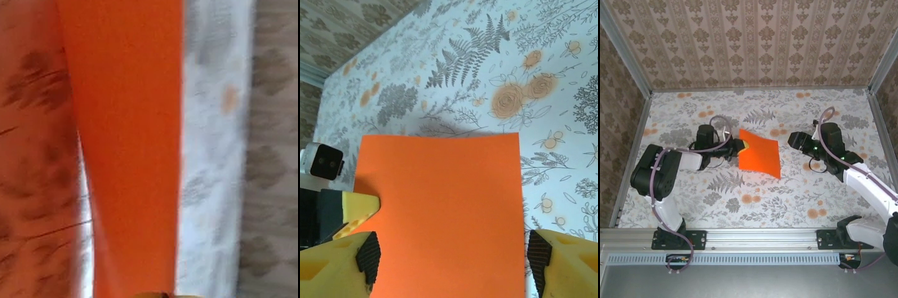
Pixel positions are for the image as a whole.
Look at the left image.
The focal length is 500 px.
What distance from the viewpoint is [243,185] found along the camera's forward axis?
0.72 meters

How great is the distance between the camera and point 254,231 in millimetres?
763

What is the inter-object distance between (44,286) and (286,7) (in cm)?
59.5

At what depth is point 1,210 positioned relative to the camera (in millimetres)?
186

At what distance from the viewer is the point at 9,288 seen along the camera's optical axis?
0.643ft

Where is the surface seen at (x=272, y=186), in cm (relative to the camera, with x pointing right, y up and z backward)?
(18.4, -5.5, -74.3)

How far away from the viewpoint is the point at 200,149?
461 millimetres

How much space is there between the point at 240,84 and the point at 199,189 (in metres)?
0.20

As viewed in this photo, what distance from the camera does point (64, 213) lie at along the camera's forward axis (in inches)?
9.06

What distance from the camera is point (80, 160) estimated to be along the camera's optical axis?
0.24 meters

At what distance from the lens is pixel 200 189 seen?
0.48 metres

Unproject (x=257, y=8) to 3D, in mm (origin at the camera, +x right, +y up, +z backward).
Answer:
(156, 202, -714)

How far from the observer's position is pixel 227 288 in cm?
67.9

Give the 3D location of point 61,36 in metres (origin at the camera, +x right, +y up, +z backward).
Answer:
(-0.037, 0.047, -0.211)

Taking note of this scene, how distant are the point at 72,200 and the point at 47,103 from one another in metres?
0.05
